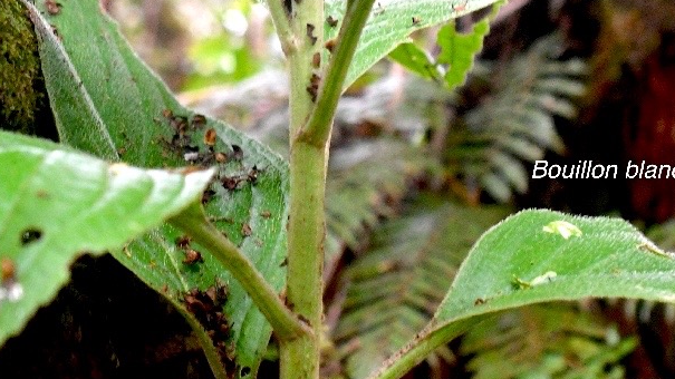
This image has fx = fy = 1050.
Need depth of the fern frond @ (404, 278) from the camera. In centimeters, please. 60.9 cm
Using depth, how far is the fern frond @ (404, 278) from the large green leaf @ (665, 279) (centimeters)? 35.4 cm
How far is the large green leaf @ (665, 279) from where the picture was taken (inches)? 10.5 in
